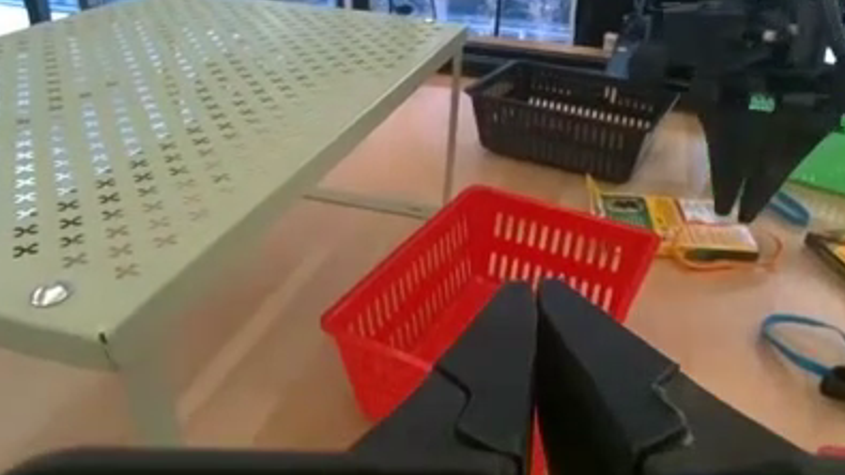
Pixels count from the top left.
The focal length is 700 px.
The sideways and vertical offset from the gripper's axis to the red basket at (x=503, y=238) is 1.2 centimetres to the right and 10.8 centimetres down.
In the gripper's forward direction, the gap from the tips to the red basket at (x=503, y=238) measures 27.5 centimetres.
